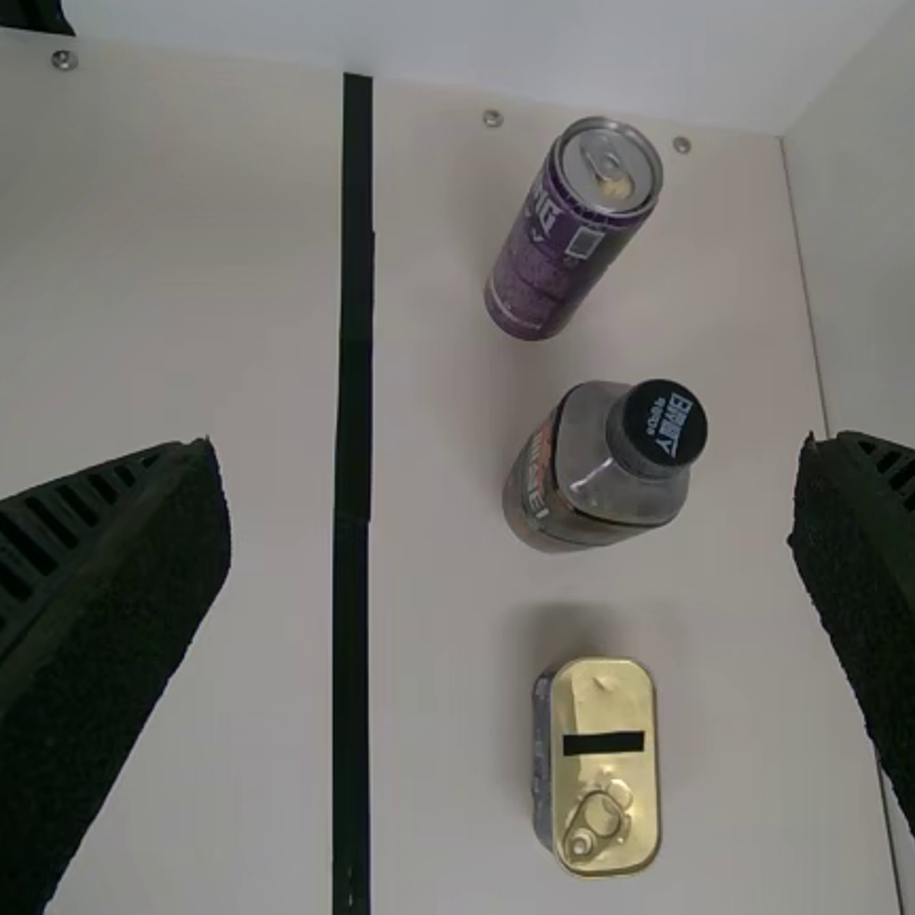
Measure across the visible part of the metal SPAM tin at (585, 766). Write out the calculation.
Actual span ≈ 6.2 cm
Opposite edges: (534, 766), (657, 766)
Span in pixels = 657 - 534 = 123 px
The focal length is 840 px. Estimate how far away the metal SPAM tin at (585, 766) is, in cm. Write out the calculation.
Distance = focal length × actual span / span in pixels = 840 × 6.2 / 123 = 42.3 cm
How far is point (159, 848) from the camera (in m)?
0.38
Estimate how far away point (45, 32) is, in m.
0.49
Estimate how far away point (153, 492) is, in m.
0.10
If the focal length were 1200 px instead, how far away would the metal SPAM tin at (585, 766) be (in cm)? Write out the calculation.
Distance = focal length × actual span / span in pixels = 1200 × 6.2 / 123 = 60.5 cm
